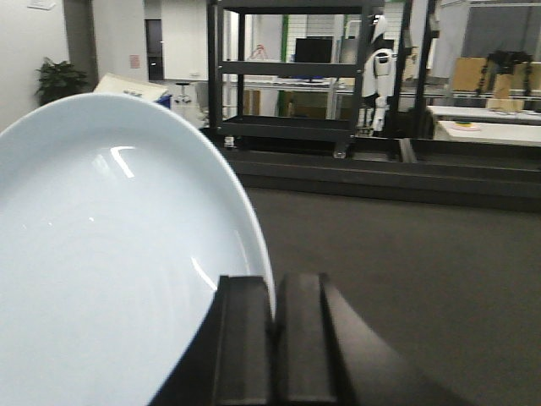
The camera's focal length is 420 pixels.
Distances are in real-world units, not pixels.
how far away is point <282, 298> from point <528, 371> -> Approx. 61.4 cm.
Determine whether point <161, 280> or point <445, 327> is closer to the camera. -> Point <161, 280>.
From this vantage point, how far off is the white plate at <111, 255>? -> Approx. 18.2 cm.
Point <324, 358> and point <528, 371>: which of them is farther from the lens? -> Point <528, 371>.
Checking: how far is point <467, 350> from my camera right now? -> Approx. 60.7 cm.
